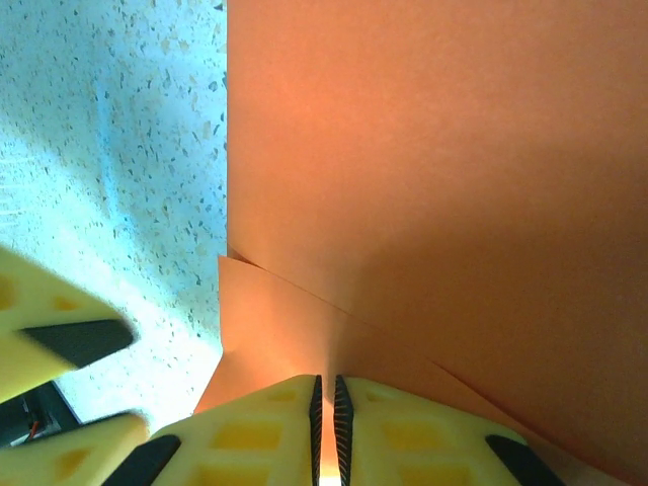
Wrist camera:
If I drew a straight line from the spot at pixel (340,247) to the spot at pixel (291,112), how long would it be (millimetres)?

29 millimetres

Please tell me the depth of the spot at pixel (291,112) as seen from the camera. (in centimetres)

8.1 centimetres

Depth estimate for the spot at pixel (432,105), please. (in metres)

0.062 metres

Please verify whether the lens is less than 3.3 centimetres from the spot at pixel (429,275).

Nope

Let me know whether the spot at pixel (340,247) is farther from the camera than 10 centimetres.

Nope

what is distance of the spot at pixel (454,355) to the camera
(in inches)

2.8 inches

